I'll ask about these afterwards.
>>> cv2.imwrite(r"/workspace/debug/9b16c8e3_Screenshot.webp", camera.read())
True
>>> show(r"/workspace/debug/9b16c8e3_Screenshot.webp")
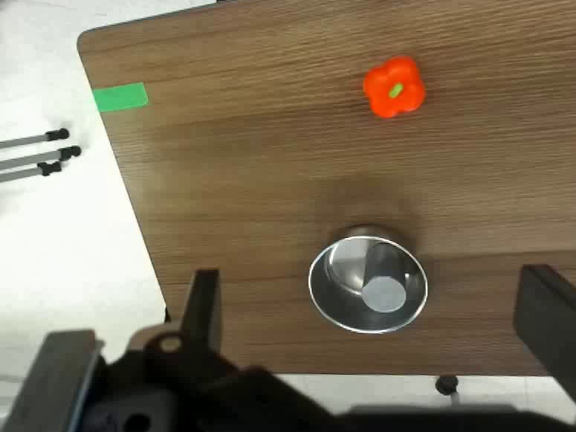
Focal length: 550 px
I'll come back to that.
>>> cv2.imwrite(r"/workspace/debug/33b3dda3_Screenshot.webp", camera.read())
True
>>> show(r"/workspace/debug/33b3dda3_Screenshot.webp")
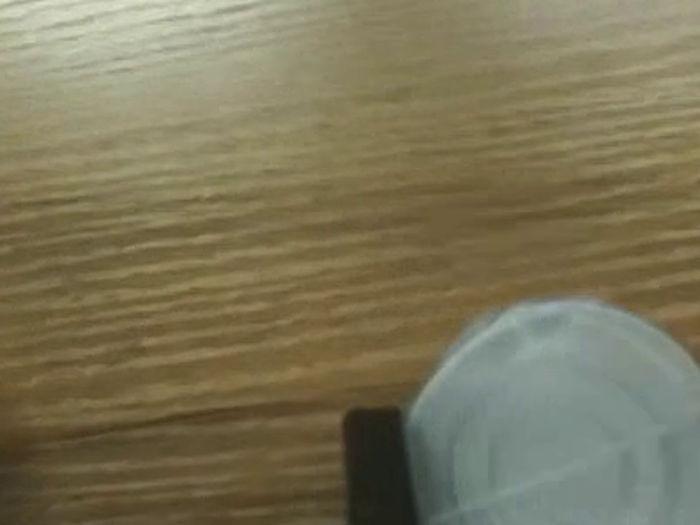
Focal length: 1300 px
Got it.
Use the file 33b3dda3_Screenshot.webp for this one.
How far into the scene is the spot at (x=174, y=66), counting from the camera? ~0.294 m.
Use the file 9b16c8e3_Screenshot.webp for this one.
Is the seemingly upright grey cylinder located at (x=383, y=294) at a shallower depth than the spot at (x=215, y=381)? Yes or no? No.
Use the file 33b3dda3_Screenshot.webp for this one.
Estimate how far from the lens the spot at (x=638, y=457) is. ~0.161 m.
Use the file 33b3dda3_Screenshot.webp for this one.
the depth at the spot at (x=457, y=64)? ~0.288 m.
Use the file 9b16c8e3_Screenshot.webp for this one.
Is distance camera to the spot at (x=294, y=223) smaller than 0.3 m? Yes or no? No.
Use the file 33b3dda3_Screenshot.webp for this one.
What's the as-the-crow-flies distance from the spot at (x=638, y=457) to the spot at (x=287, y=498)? ~0.142 m.
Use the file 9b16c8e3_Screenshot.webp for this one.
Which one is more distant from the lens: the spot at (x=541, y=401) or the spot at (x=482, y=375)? The spot at (x=541, y=401).
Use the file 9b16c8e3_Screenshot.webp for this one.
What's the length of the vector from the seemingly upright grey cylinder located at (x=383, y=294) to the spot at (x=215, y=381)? ~0.458 m.
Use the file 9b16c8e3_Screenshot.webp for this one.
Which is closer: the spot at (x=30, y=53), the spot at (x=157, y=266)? The spot at (x=157, y=266).
